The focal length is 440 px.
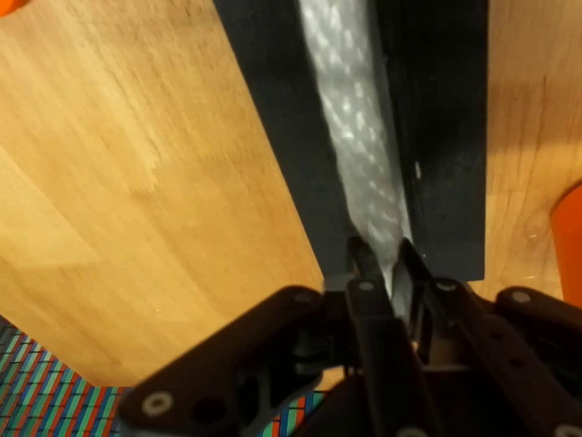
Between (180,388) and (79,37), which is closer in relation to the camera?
(180,388)

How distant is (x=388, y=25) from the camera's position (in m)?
0.11

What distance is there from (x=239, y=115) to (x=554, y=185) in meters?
0.16

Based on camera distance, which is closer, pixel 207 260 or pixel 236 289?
pixel 207 260

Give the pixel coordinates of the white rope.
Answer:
(357, 128)

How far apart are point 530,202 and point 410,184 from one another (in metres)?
0.11

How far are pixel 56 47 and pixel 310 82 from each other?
0.438 ft

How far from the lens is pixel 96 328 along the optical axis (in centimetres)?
39.3

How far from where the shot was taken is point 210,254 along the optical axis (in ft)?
0.97

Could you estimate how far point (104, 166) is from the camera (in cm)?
24.8

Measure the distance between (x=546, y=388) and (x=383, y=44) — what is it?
0.299 ft

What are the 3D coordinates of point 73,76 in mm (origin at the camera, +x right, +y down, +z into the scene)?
(-100, -65, 207)

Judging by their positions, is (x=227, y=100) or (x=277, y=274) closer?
(x=227, y=100)

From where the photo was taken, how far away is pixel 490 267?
0.27m

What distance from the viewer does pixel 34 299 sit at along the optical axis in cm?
36.9

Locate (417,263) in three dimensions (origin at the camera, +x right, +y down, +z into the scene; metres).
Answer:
(0.041, 0.015, 0.144)

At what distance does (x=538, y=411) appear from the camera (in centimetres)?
7.2

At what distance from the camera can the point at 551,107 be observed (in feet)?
0.62
